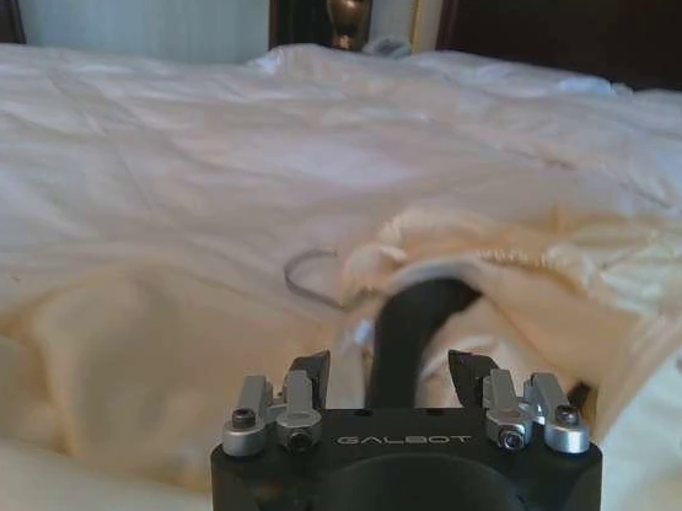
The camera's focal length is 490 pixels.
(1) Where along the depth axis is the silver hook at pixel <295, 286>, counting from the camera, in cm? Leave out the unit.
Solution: 36.2
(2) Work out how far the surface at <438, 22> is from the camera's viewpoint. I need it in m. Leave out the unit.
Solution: 2.291
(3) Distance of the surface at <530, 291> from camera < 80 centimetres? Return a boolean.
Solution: True
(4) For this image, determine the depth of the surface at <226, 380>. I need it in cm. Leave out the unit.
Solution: 23.6
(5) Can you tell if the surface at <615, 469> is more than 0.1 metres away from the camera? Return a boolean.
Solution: True
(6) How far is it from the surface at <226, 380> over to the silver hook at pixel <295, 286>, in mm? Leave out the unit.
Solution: 133
